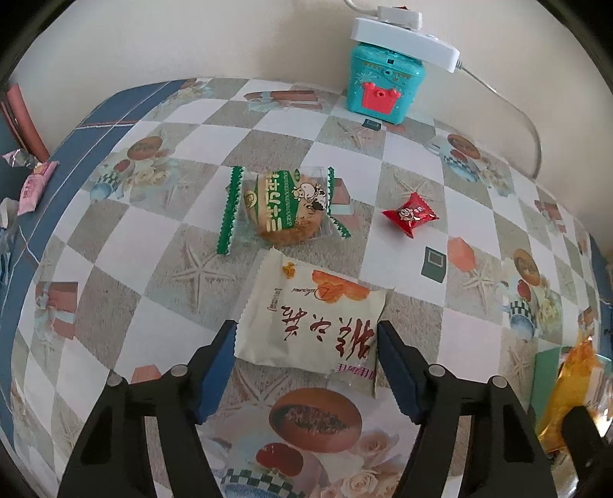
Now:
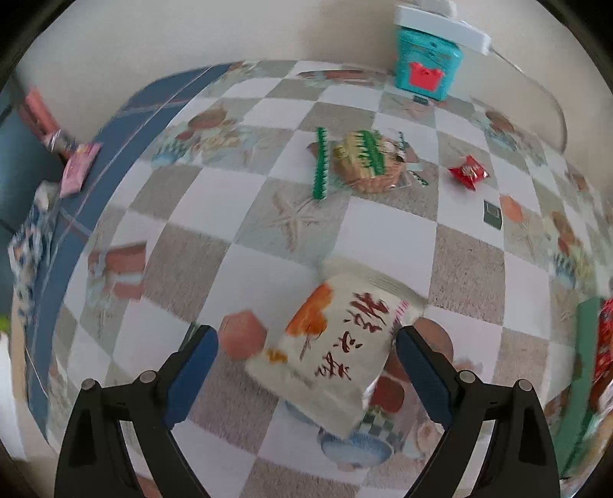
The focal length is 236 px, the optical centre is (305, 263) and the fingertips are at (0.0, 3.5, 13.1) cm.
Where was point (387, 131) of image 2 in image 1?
[312, 169]
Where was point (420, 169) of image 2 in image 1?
[350, 212]
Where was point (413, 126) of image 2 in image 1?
[353, 157]
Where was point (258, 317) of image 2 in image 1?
[161, 372]
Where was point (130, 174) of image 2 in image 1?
[72, 205]
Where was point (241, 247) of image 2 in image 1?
[150, 301]
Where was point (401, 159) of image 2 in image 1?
[319, 205]
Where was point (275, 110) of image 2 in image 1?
[208, 139]
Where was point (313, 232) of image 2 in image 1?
[215, 291]
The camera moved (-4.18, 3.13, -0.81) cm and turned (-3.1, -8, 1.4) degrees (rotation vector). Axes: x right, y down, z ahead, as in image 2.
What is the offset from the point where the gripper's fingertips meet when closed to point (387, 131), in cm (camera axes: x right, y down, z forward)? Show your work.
Match in image 1: (312, 169)
Lens distortion: too large to triangulate
Depth ≈ 19.1 cm
Right of the camera ≈ 7.9 cm
Down from the camera ≈ -12.7 cm
Offset = (right, down, depth) − fingertips = (7.9, -12.7, 19.1) − (0.0, 3.5, 13.1) = (7.9, -16.2, 6.0) cm
Between the fingers? no
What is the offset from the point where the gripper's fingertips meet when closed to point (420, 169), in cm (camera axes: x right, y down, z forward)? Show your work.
Match in image 1: (350, 212)
Lens distortion: too large to triangulate
Depth ≈ 17.0 cm
Right of the camera ≈ 9.7 cm
Down from the camera ≈ -7.9 cm
Offset = (right, down, depth) − fingertips = (9.7, -7.9, 17.0) − (0.0, 3.5, 13.1) = (9.7, -11.4, 3.9) cm
Between the fingers? no
